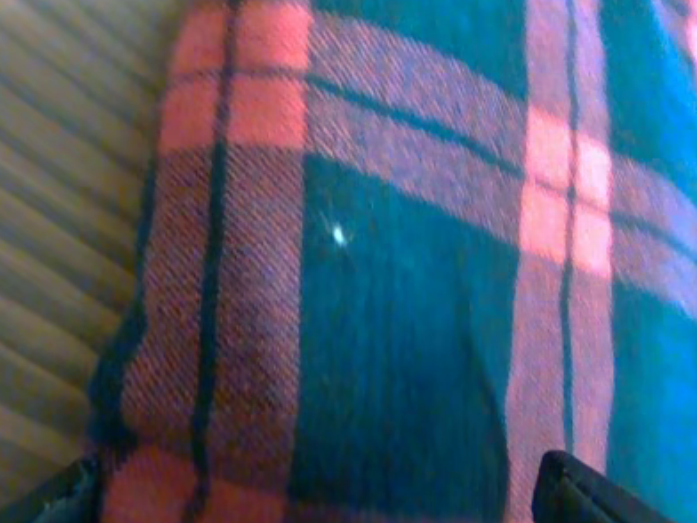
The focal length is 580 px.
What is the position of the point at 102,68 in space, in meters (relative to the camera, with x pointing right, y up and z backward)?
(-0.053, 0.042, -0.123)

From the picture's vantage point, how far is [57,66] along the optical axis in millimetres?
117

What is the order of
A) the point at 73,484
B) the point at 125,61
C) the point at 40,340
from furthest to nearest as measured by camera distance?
1. the point at 125,61
2. the point at 40,340
3. the point at 73,484

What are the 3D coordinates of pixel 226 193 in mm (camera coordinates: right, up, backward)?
(-22, 12, -102)

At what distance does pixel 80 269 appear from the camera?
0.110 meters

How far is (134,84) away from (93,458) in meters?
0.080

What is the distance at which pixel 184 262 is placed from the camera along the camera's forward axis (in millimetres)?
99

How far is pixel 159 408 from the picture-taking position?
9.5 cm

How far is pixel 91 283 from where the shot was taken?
11.1 centimetres

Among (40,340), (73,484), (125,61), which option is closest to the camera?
(73,484)

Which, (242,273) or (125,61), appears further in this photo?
(125,61)

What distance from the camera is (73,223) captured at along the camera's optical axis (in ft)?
0.366

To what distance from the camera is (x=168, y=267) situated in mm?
99

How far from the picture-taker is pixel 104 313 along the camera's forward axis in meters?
0.111

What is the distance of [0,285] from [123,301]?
0.022 metres

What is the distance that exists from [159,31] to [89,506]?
0.103 m

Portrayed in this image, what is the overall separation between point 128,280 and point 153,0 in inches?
2.66

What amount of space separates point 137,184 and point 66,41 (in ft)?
0.110

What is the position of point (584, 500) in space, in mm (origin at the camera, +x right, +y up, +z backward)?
(32, -33, -80)

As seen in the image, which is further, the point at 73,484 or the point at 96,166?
the point at 96,166

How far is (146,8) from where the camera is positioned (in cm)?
13.2

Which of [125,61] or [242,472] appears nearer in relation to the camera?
[242,472]

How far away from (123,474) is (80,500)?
12 mm
